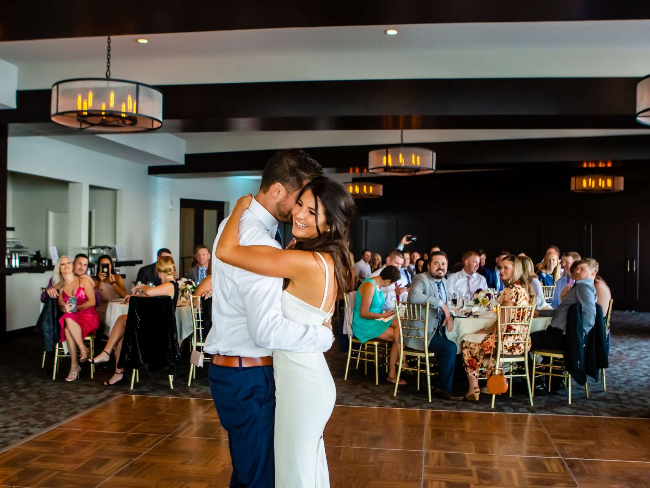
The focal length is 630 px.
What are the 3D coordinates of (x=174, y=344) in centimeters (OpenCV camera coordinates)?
(-146, 97, 601)

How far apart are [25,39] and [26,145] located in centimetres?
507

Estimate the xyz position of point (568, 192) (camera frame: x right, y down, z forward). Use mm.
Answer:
(5921, -1245, 15288)

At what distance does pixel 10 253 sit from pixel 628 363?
931 centimetres

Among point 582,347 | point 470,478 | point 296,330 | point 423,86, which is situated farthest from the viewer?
point 423,86

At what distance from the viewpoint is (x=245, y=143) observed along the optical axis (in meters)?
11.7

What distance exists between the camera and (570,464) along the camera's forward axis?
4037 millimetres

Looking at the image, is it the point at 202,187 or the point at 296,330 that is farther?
the point at 202,187

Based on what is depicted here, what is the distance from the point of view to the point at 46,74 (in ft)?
24.0

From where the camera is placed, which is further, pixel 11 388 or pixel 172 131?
pixel 172 131

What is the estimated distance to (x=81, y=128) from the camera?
18.8 ft

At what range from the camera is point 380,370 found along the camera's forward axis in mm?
7097

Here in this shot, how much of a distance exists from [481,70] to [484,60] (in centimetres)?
10

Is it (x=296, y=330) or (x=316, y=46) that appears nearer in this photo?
(x=296, y=330)

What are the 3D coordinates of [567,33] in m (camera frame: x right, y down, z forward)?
(2.35, -2.04, 6.11)

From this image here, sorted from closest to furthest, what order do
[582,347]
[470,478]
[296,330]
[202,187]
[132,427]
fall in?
1. [296,330]
2. [470,478]
3. [132,427]
4. [582,347]
5. [202,187]

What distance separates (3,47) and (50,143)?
3271 mm

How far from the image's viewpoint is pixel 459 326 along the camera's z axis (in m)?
6.03

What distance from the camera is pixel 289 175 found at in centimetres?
204

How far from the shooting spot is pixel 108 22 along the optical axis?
430 centimetres

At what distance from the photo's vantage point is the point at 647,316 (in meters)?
13.6

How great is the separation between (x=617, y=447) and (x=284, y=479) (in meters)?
3.31

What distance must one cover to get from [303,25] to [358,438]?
116 inches
